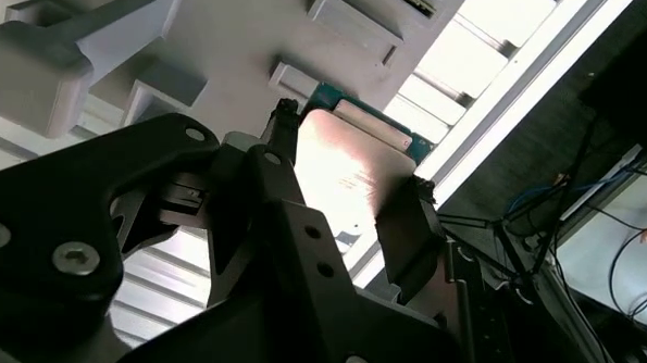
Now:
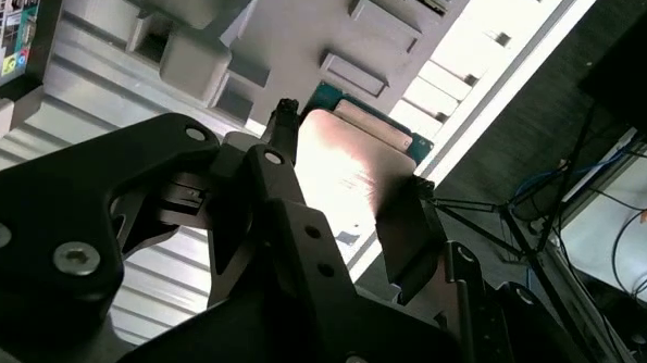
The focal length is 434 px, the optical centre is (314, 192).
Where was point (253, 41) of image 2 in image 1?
[183, 44]
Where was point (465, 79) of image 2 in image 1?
[459, 99]
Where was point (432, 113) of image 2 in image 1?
hidden
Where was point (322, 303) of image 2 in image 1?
on the gripper
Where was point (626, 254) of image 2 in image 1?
[624, 275]
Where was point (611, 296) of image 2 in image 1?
[605, 316]
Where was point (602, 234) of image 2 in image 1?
[600, 253]
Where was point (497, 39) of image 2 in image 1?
[500, 49]
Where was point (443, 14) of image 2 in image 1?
[430, 15]
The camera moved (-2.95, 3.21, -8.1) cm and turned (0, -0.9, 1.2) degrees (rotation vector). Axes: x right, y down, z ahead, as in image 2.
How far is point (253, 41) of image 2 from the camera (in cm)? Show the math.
In image 1: (183, 44)
Lens distortion: small
With the camera's turn undone = (183, 44) rotated by (0, 0.9, -1.2) degrees = (187, 47)
Shift in x = 187 − 253 = -66 px
Pixels from centre = 187 − 314 = -127 px
Depth = (focal length × move right − pixels from centre × move ahead) ÷ shift = (434 × (-2.95) − (-127) × (-8.1)) ÷ (-66) = (-1280.3 − 1028.7) ÷ (-66) = -2309 ÷ (-66) = 35.0 cm
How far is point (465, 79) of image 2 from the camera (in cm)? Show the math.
In image 1: (459, 99)
Lens distortion: small
With the camera's turn undone = (459, 99) rotated by (0, 0.9, -1.2) degrees = (465, 95)
Shift in y = 95 − 79 = 16 px
Pixels from centre = 95 − 192 = -97 px
Depth = (focal length × move down − pixels from centre × move ahead) ÷ shift = (434 × 3.21 − (-97) × (-8.1)) ÷ 16 = (1393.14 − 785.7) ÷ 16 = 607.44 ÷ 16 = 38.0 cm
